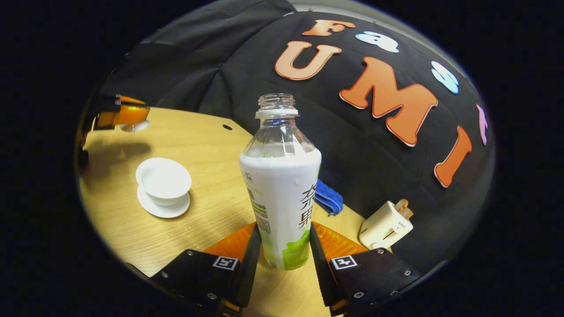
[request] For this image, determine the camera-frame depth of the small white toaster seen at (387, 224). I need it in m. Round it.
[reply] 0.29 metres.
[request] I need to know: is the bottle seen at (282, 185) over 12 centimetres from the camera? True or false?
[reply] False.
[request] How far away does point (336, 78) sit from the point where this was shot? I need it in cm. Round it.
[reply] 46 centimetres.
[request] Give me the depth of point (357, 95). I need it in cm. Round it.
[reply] 44 centimetres.
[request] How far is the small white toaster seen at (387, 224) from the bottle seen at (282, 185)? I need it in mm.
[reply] 416 millimetres.
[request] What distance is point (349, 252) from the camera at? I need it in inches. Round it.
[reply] 3 inches.
